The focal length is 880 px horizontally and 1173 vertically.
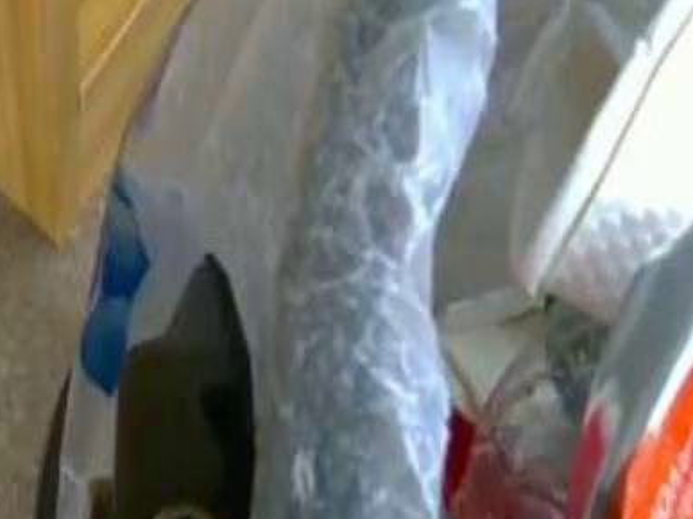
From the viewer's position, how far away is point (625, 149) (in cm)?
14.8

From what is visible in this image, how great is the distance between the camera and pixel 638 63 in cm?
14.4

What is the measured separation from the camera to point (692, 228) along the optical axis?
0.484ft

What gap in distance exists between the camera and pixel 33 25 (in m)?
0.297

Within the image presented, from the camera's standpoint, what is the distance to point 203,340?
124 mm

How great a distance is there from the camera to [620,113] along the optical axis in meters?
0.146
